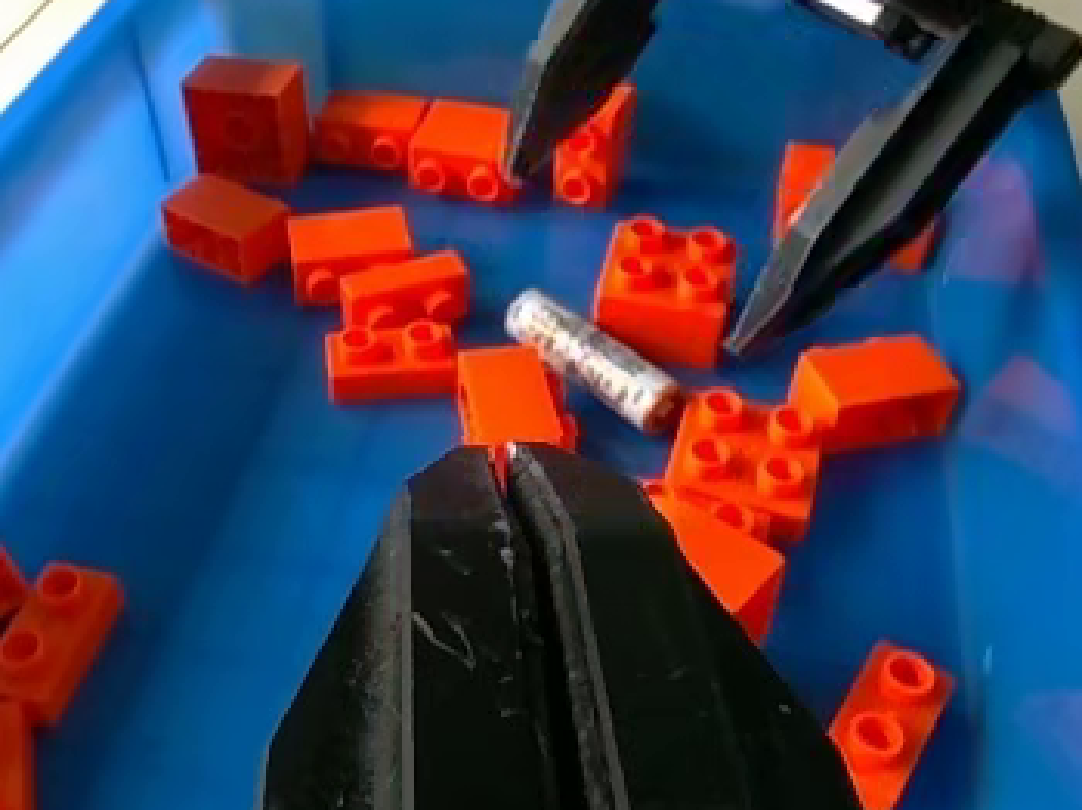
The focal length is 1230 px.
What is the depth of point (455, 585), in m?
0.07
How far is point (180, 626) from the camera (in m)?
0.24
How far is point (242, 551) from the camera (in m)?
0.25
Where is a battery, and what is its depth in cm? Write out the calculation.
Position in the image: (592, 353)
Edges: (512, 308), (672, 415)
Span in the image = √((672 - 512)² + (415 - 308)²) = 192 px
Real span ≈ 4.5 cm
Depth = focal length · real span / span in the image = 1230 · 4.5 / 192 = 28.8 cm
